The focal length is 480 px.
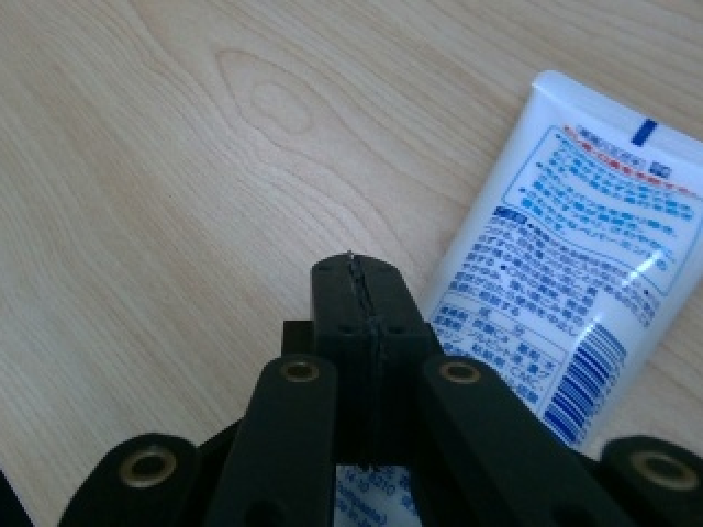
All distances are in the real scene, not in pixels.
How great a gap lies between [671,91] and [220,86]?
0.443 feet

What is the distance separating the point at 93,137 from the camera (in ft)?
0.50

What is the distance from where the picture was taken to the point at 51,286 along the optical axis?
0.14 m

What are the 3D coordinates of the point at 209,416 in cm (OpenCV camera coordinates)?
(-3.9, 4.1, 12.6)

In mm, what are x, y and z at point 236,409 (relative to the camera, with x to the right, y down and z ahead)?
(-31, 39, 126)

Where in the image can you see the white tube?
(592,264)

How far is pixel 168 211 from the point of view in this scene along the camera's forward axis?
143mm

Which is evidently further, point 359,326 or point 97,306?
point 97,306

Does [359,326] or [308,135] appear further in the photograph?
[308,135]

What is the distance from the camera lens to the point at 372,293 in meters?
0.09

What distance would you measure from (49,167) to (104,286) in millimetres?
49

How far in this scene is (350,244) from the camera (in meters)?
0.14

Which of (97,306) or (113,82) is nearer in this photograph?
(97,306)

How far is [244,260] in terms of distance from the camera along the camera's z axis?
13.8 cm

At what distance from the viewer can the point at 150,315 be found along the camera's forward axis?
13.5 cm

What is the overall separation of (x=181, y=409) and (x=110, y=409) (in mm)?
21

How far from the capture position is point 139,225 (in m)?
0.14

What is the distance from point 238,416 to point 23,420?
6.4cm
